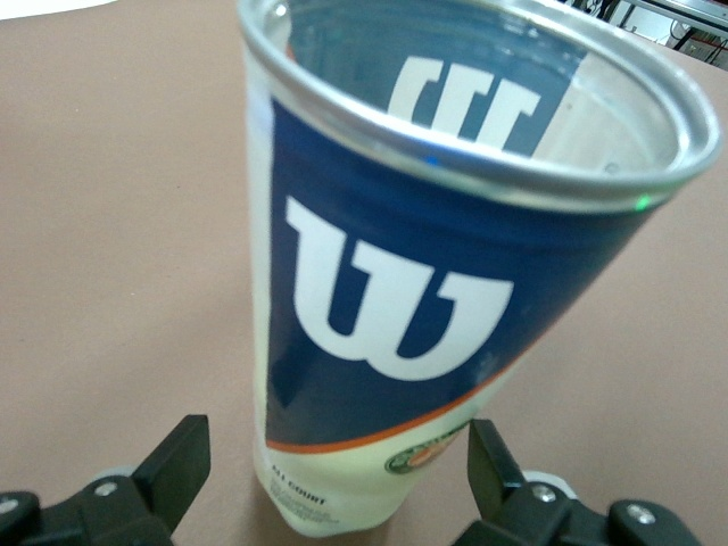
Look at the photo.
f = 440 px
> How much farther away does the spot at pixel x=120, y=156 sit than the spot at pixel x=503, y=284?
Approx. 27.0 cm.
> How much farther away does the spot at pixel x=92, y=155 sit than the spot at pixel x=60, y=447?
Approx. 13.8 cm.
> Is the spot at pixel x=364, y=441 or the spot at pixel x=130, y=198 the nearer one?
The spot at pixel x=364, y=441.
